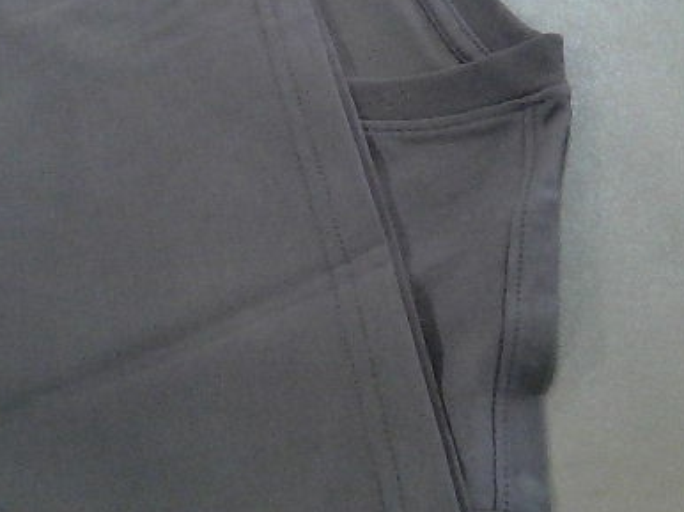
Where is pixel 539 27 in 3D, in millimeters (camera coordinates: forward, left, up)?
(277, -66, 77)

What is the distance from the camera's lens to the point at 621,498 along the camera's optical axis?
8.71 inches

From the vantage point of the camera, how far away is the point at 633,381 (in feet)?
0.757

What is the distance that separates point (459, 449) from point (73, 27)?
221mm

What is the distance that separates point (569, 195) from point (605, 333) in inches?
1.74

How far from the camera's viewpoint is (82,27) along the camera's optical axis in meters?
0.321

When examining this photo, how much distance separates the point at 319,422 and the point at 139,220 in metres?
0.097

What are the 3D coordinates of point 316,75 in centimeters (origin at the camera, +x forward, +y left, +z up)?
(28.8, 0.9, 6.4)

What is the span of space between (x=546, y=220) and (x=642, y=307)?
37 mm

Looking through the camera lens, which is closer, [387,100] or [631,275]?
[631,275]

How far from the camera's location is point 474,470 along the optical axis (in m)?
0.231

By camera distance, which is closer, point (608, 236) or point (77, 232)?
point (608, 236)

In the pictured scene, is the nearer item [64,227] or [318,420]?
[318,420]

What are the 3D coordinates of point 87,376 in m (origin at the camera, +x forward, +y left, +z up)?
(0.267, 0.083, -0.040)

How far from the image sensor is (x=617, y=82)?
0.263 m

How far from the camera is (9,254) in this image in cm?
29.1

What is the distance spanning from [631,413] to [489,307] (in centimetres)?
4.8

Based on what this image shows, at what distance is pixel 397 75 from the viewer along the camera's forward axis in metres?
0.281

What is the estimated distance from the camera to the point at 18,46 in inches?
12.80

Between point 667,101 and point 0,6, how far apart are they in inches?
10.29

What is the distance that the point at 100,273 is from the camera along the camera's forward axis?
28.0cm
